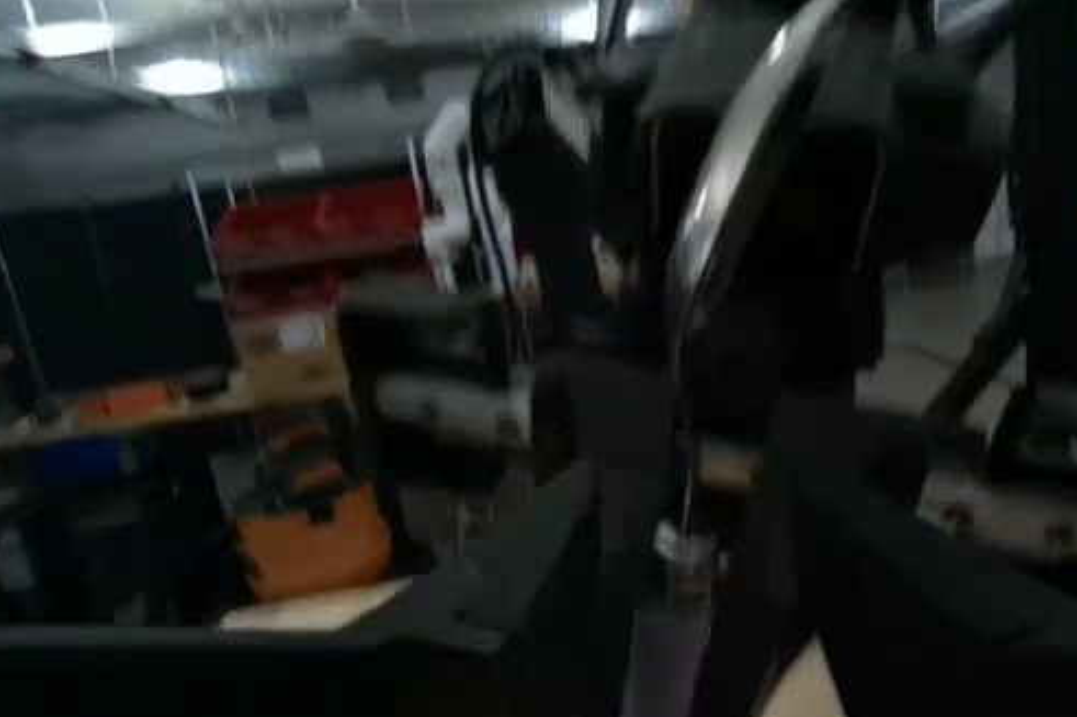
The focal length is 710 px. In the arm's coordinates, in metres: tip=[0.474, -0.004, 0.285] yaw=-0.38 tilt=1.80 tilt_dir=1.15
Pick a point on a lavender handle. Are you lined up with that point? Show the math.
Lavender handle: pixel (663, 647)
Spot straight below the gripper: (731, 649)
Offset right in the picture ≈ -0.011 m
Offset up in the picture ≈ 0.002 m
Picture right, in the arm's axes = (cos(yaw), sin(yaw)) = (cos(-0.38), sin(-0.38)) = (0.929, -0.371)
Picture up, in the arm's axes = (-sin(yaw), cos(yaw)) = (0.371, 0.929)
Move = offset right × picture right + offset up × picture up = -0.011 × (0.929, -0.371) + 0.002 × (0.371, 0.929) = (-0.009, 0.006) m
New position = tip + move = (0.474, -0.004) + (-0.009, 0.006) = (0.465, 0.002) m
Length of the move = √((-0.009)² + 0.006²) = 0.011 m
Lined up (within 0.02 m)? 0.011 < 0.02, so yes
